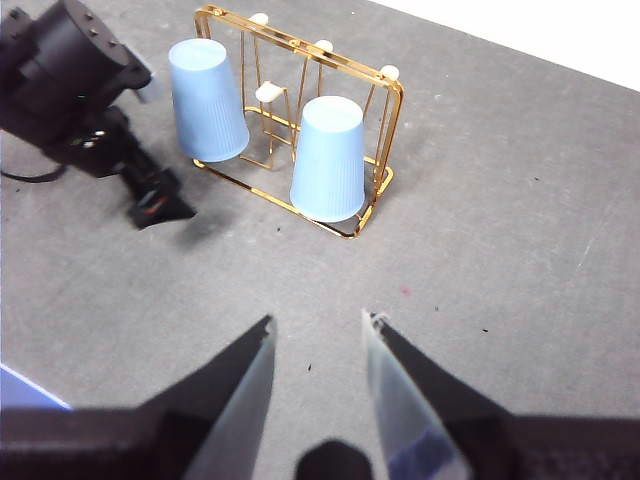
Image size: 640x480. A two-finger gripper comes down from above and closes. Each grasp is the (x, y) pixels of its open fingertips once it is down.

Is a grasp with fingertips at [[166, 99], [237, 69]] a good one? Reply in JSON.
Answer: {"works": true}

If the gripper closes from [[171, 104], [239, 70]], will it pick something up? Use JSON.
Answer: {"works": true}

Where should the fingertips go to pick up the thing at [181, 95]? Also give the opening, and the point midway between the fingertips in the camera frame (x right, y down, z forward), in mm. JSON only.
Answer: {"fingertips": [[161, 91], [245, 84]], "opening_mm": 81, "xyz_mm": [-121, -147, 443]}

